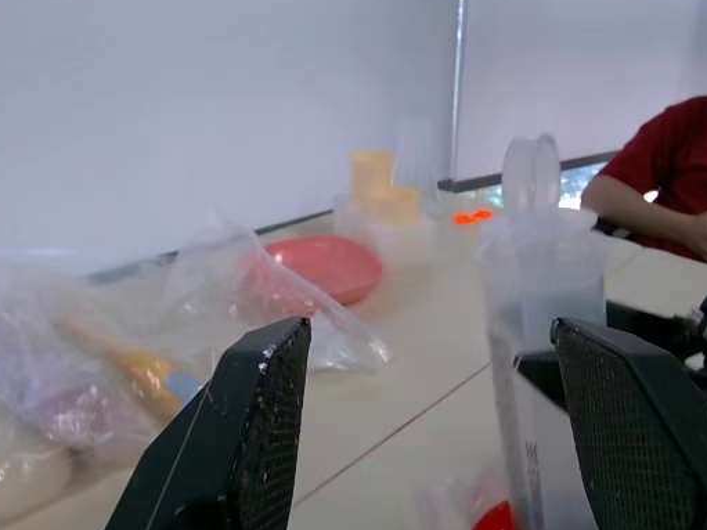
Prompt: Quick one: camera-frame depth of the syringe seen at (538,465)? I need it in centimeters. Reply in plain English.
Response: 18.9 centimeters.

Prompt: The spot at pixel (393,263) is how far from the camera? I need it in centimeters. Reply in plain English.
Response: Estimated at 61.3 centimeters.

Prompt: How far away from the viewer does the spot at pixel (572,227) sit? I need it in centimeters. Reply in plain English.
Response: Depth: 16.8 centimeters.

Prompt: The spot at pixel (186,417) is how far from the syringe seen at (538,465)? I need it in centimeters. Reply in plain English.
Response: ~15.8 centimeters

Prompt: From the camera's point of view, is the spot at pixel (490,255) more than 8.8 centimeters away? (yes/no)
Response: Yes.

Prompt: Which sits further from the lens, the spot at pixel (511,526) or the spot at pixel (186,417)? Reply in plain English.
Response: The spot at pixel (511,526), by depth.

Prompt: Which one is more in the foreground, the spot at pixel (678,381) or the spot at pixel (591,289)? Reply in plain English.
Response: That would be the spot at pixel (678,381).

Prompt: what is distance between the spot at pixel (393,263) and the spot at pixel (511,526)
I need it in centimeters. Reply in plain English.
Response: roughly 41.2 centimeters

